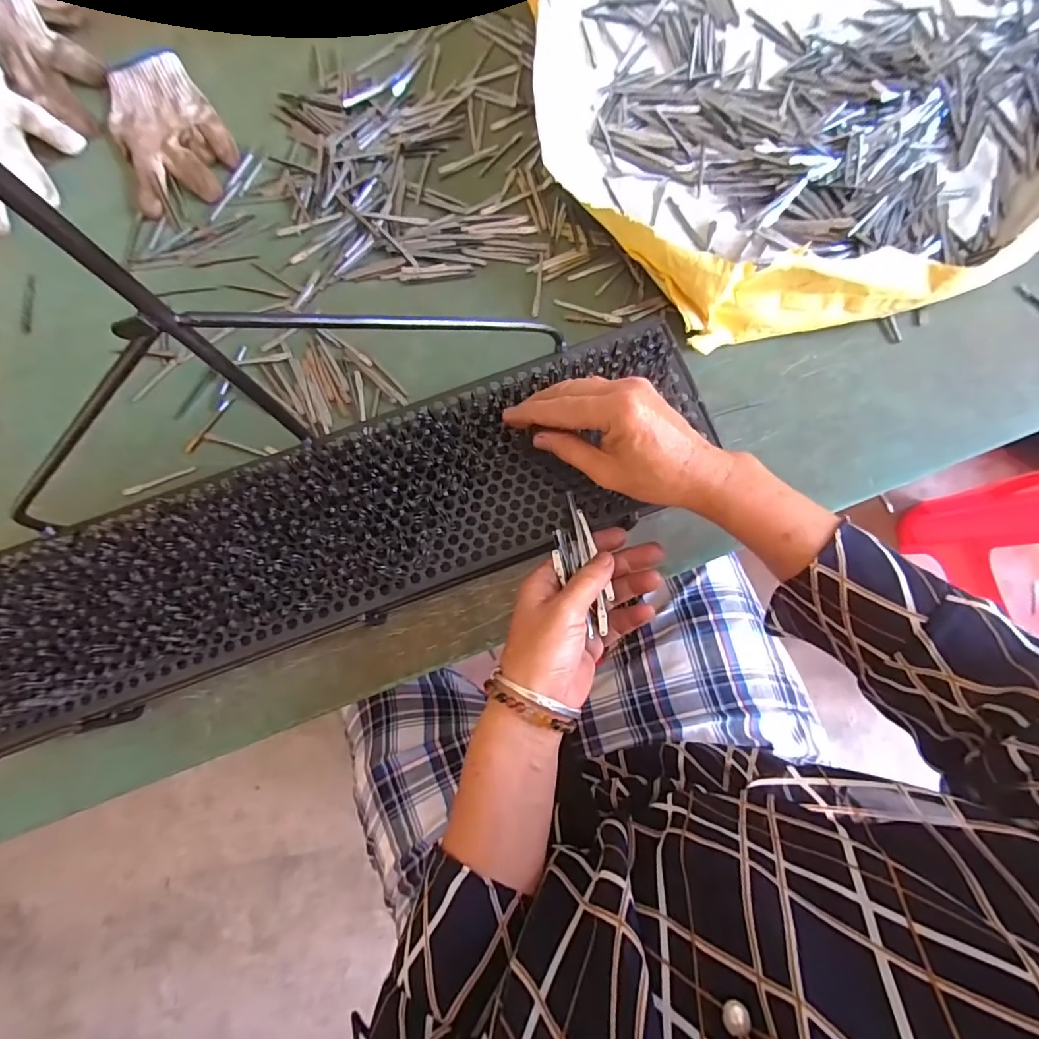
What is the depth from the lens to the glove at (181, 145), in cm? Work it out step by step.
Edge pixels: (153, 52), (212, 203)
Actual size across the line of sight ~ 16.8 cm
Size in pixels = sqrt((212 - 153)**2 + (203 - 52)**2) = 162 px
Focal length ~ 500 px
Distance = focal length * actual size / size in pixels = 500 * 16.8 / 162 = 51.9 cm
